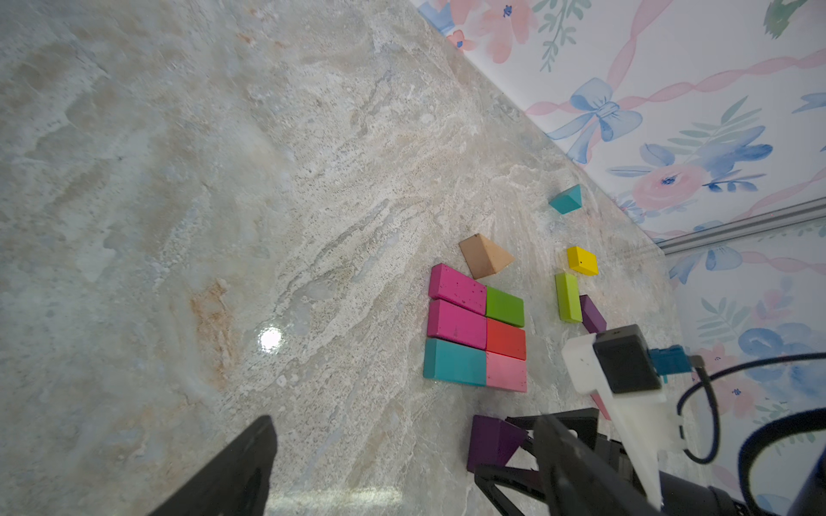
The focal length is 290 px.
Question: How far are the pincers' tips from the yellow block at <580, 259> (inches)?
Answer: 16.7 in

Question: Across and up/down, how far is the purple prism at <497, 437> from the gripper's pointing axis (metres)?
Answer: right 0.074 m; down 0.137 m

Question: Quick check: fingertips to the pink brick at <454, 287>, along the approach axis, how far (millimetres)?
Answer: 162 mm

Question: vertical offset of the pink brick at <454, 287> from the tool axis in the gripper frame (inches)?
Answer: down 2.0 in

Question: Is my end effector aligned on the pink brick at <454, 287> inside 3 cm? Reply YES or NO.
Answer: NO

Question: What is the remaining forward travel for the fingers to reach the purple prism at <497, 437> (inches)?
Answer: 3.4 in

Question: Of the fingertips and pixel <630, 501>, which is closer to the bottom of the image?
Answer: pixel <630, 501>

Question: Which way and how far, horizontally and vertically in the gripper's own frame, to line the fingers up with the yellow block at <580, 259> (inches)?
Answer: right 10.2 in; down 4.0 in

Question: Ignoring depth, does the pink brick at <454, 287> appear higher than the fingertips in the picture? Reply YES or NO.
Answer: YES

